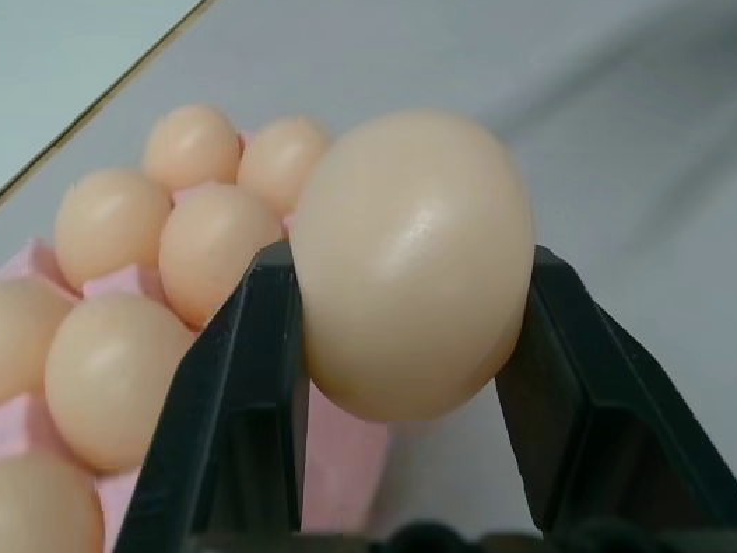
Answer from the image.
**Question:** Measure the width of the tan-orange egg at (413, 244) from the image.
**Answer:** 3 centimeters

**Question:** Depth of the tan-orange egg at (413, 244) from the viewer?
**Answer:** 7 centimeters

